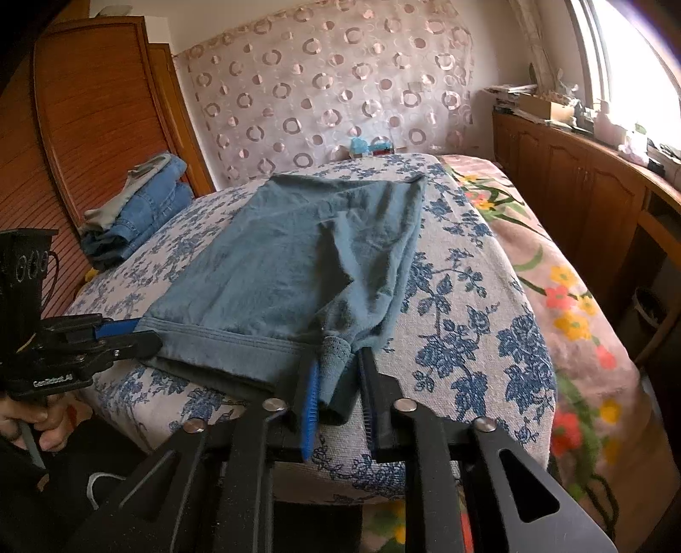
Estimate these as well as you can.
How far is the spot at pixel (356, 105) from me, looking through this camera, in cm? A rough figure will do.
158 centimetres
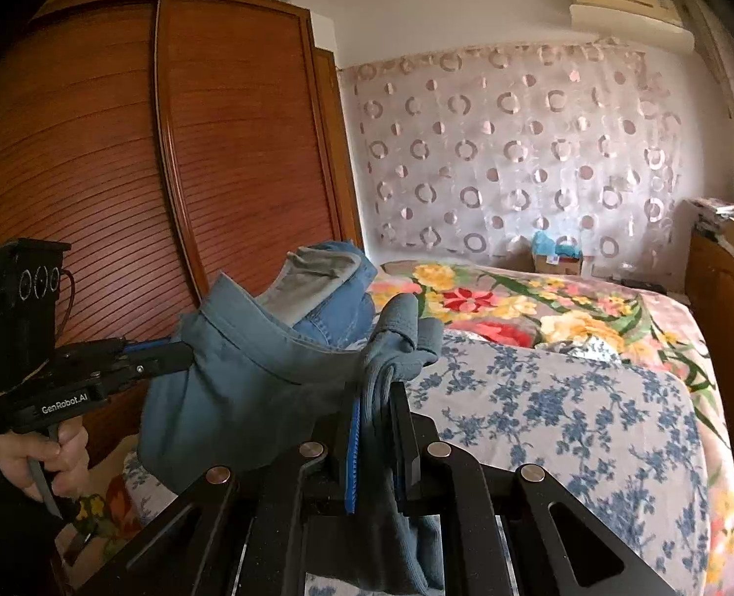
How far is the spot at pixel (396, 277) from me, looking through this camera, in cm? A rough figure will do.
124 centimetres
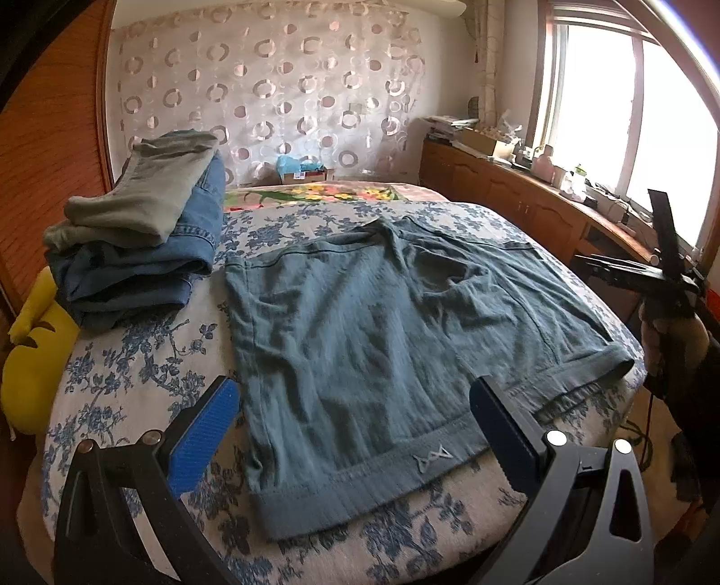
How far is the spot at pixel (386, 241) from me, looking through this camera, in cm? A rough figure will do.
31 centimetres
